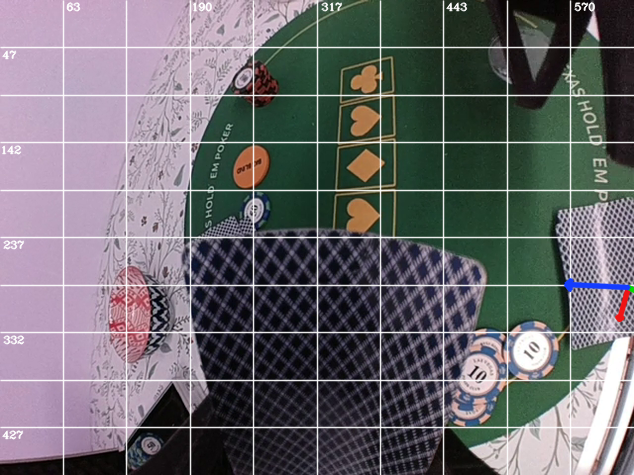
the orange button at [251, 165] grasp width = 4.9 cm
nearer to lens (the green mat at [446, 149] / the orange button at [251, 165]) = the green mat
